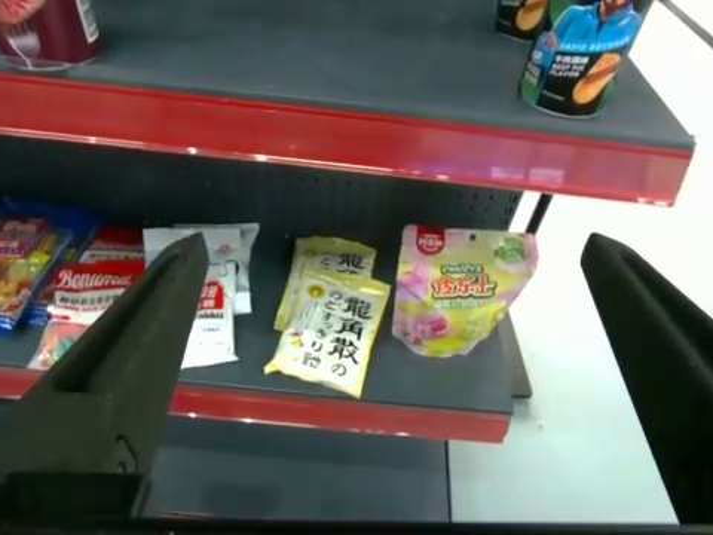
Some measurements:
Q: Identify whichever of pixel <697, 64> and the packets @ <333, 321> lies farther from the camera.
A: Checking pixel <697, 64> against the packets @ <333, 321>, the farther from the camera turns out to be pixel <697, 64>.
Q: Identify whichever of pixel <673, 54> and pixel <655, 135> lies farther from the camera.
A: Checking pixel <673, 54> against pixel <655, 135>, the farther from the camera turns out to be pixel <673, 54>.
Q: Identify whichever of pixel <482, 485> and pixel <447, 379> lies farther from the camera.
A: Checking pixel <482, 485> against pixel <447, 379>, the farther from the camera turns out to be pixel <482, 485>.
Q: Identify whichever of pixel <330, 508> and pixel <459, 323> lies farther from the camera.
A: Checking pixel <330, 508> against pixel <459, 323>, the farther from the camera turns out to be pixel <330, 508>.
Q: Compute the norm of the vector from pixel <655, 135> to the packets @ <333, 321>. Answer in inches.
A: The real-world distance between pixel <655, 135> and the packets @ <333, 321> is approximately 18.7 in.
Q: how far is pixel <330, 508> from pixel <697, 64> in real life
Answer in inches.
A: Taking depth into account, pixel <697, 64> and pixel <330, 508> are 114.6 in apart.
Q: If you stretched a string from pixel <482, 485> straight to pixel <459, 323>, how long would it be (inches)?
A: The segment joining pixel <482, 485> and pixel <459, 323> has a length of 24.3 in.
